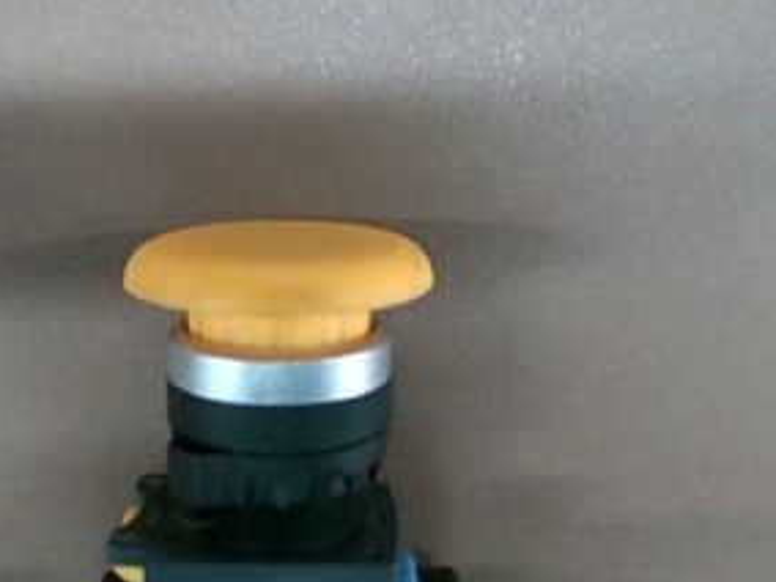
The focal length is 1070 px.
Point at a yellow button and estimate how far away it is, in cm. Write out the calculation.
Position in the image: (261, 286)
Opposite edges: (127, 288), (426, 288)
Size in pixels = 426 − 127 = 299 px
Actual size ≈ 3.9 cm
Depth = focal length × actual size / size in pixels = 1070 × 3.9 / 299 = 14.0 cm
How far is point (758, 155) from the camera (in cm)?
15.4
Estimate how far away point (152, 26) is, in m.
0.149
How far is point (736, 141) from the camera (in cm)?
15.3
